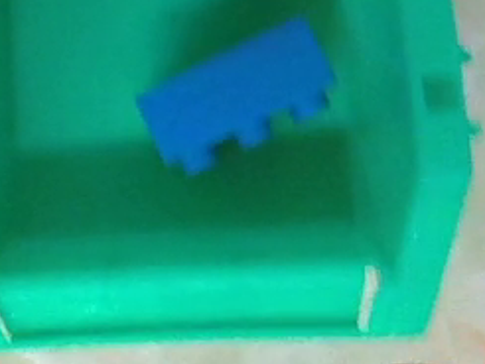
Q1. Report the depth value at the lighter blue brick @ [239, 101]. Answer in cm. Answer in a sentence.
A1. From the lens, the lighter blue brick @ [239, 101] is about 19.3 cm away.

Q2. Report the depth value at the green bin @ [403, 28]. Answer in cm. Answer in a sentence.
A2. From the lens, the green bin @ [403, 28] is about 14.6 cm away.

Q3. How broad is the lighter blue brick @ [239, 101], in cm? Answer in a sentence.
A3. The breadth of the lighter blue brick @ [239, 101] is about 2.5 cm.

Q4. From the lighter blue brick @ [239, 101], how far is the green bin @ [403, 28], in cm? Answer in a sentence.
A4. From the lighter blue brick @ [239, 101] to the green bin @ [403, 28] it is 5.5 cm.

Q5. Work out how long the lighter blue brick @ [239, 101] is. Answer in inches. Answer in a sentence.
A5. In the real world, the longest dimension of the lighter blue brick @ [239, 101] is about 1.9 in.

